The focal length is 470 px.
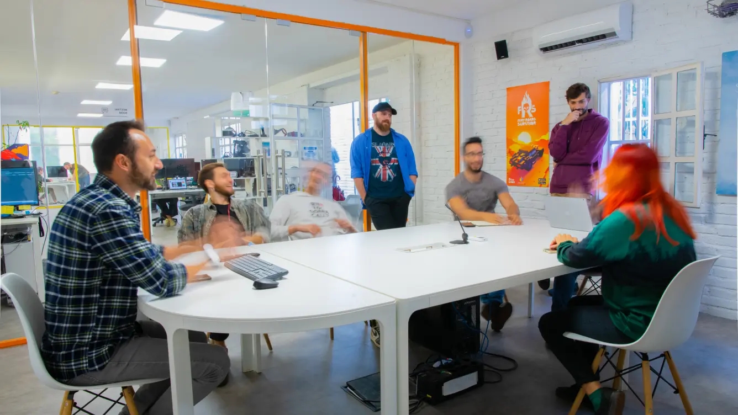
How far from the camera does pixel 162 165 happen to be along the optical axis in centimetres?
175

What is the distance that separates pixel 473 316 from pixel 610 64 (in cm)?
281

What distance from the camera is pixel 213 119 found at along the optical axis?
453 centimetres

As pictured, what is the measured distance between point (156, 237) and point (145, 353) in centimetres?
257

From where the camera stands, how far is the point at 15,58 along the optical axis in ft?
11.0

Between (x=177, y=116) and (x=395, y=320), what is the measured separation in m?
3.25

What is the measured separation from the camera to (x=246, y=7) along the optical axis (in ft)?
13.3

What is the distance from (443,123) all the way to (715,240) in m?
3.06

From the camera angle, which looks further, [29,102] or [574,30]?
[574,30]

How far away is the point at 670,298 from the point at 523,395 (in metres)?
0.97

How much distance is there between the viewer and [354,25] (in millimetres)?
4629

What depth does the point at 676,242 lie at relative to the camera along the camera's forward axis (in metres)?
1.71

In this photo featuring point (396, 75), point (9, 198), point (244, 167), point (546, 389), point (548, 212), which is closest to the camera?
point (546, 389)

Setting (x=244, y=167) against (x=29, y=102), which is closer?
(x=29, y=102)

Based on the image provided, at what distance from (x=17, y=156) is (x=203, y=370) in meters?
3.01

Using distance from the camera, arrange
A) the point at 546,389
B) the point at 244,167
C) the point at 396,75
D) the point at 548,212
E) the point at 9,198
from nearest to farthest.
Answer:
the point at 546,389, the point at 548,212, the point at 9,198, the point at 244,167, the point at 396,75

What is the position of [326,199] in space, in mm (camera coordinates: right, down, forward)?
(-305, -57, 3326)

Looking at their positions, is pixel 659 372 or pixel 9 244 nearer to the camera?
pixel 659 372

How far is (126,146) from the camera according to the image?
1.62 meters

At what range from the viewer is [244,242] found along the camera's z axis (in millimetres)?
2807

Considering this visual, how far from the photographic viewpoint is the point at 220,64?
15.6 feet

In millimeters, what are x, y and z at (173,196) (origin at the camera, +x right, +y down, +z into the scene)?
(-1924, -106, 4594)

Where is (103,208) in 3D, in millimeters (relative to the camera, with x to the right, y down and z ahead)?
(-828, 3, 1456)
